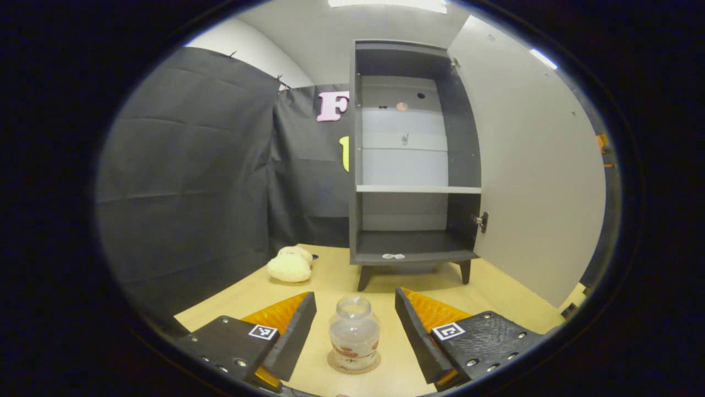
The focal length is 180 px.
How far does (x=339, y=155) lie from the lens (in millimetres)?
261

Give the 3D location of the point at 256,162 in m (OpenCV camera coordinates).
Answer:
(-0.146, -0.067, 0.236)

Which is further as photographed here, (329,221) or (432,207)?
(329,221)

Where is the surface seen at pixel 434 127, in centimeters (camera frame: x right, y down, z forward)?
(8.3, -8.6, 15.0)

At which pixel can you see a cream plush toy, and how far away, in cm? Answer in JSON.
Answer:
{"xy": [289, 266], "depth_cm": 11.5}

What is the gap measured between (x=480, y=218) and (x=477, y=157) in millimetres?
47

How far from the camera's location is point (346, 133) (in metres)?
0.27

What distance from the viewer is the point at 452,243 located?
11.8 cm

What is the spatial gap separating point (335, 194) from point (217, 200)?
168 millimetres

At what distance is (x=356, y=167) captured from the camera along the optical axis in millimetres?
106

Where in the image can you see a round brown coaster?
[354,370]

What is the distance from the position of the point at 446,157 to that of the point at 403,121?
0.06m

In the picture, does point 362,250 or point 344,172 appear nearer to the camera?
point 362,250

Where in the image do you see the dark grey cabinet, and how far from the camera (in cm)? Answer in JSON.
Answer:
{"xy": [410, 160], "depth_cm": 15.5}

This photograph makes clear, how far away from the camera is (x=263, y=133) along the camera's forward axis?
24.5cm

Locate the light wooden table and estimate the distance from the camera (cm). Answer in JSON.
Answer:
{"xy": [330, 281], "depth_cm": 12.4}

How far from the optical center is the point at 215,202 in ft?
0.58

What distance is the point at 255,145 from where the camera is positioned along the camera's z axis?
0.23 meters

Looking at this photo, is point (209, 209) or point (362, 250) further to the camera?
point (209, 209)

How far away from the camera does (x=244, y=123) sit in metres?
0.21

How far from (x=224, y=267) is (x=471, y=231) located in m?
0.28
